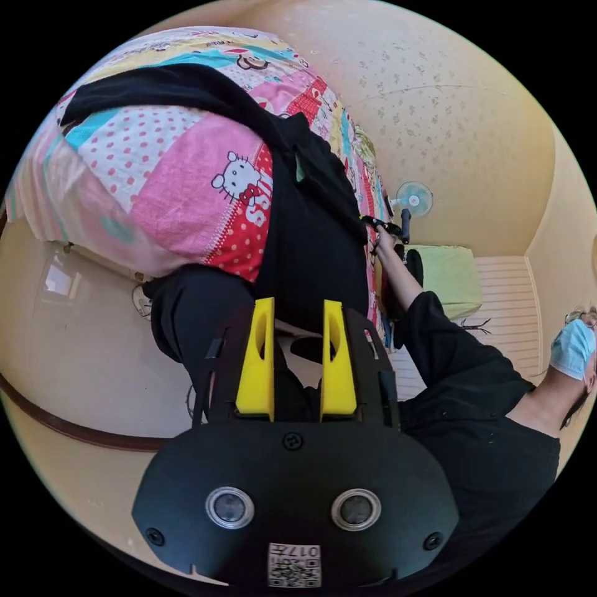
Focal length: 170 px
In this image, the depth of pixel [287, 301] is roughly thirty-two centimetres.
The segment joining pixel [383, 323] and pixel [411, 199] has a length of one hundred twenty-five centimetres.
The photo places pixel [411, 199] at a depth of one hundred twenty-three centimetres.
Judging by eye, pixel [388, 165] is one hundred eighteen centimetres from the camera.
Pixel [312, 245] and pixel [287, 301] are eleven centimetres apart.
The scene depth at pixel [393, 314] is seventy-eight centimetres.
